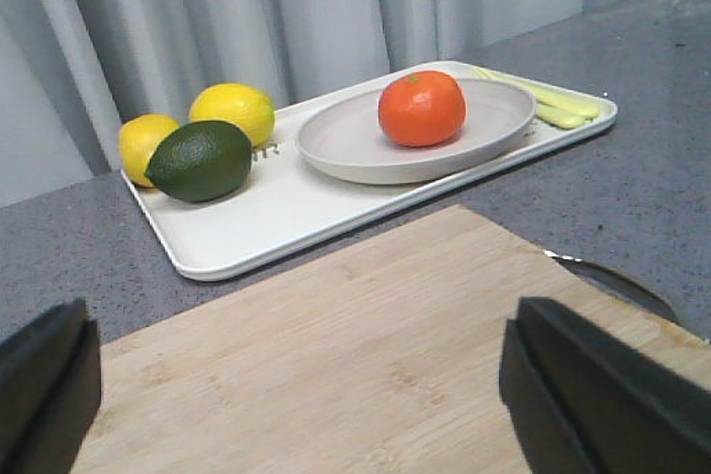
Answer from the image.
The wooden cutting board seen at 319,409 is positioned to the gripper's right.
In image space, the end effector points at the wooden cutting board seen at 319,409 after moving down.
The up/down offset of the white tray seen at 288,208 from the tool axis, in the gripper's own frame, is 12.9 centimetres down.
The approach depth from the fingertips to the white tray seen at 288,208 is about 39.3 centimetres.
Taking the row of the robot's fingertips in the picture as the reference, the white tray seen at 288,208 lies above it.
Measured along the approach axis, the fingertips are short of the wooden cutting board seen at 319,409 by 15.6 centimetres.
